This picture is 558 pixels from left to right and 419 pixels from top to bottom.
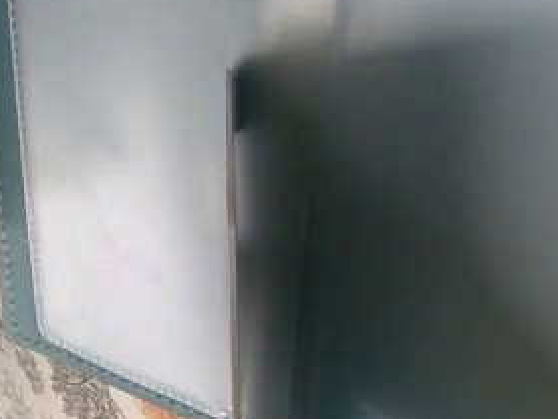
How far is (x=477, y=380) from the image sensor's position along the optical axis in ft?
0.294

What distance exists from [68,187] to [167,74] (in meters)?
0.034

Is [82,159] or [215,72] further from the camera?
[82,159]

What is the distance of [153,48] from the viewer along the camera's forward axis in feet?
0.376

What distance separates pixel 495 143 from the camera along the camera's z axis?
3.26 inches

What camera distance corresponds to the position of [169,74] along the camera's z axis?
0.376 feet

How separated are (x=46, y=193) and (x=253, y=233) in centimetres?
4.8

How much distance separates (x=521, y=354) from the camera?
8.5 centimetres

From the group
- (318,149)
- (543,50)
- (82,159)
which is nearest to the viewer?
(543,50)

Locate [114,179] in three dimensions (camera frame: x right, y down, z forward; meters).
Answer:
(-0.028, -0.005, 0.129)

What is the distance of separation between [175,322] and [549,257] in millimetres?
72

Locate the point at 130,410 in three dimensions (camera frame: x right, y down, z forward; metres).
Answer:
(-0.040, 0.054, 0.204)

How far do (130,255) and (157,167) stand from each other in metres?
0.020

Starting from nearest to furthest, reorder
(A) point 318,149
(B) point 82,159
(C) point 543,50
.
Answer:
(C) point 543,50 → (A) point 318,149 → (B) point 82,159

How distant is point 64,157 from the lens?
134 mm

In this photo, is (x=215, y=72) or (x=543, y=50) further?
(x=215, y=72)

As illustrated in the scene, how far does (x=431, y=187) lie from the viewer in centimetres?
8.9

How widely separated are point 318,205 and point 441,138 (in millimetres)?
21

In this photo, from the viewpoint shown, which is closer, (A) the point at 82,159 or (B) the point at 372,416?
(B) the point at 372,416

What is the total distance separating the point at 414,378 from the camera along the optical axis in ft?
0.317

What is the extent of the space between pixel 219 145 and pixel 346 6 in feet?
0.097

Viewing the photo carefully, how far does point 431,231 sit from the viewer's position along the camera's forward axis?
0.295 ft

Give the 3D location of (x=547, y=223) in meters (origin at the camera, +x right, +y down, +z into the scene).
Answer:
(0.027, 0.002, 0.080)
